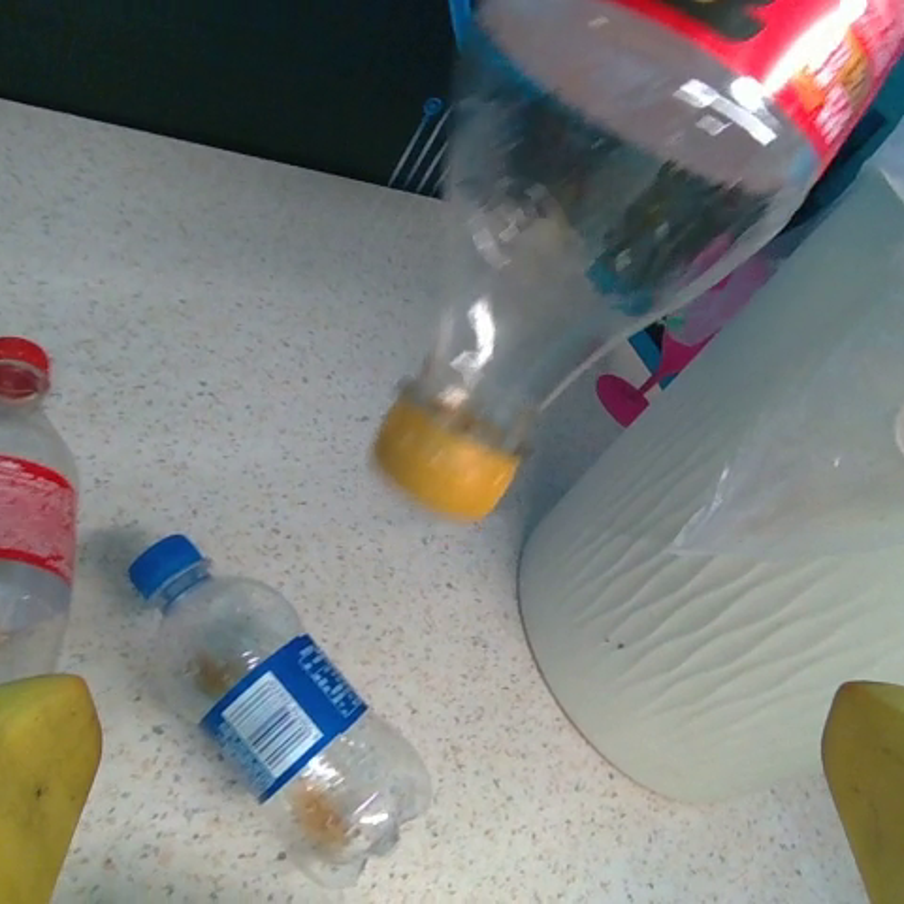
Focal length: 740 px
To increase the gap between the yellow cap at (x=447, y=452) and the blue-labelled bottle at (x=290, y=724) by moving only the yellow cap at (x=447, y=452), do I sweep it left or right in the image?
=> Right.
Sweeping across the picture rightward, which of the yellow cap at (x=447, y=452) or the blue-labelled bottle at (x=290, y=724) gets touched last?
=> The yellow cap.
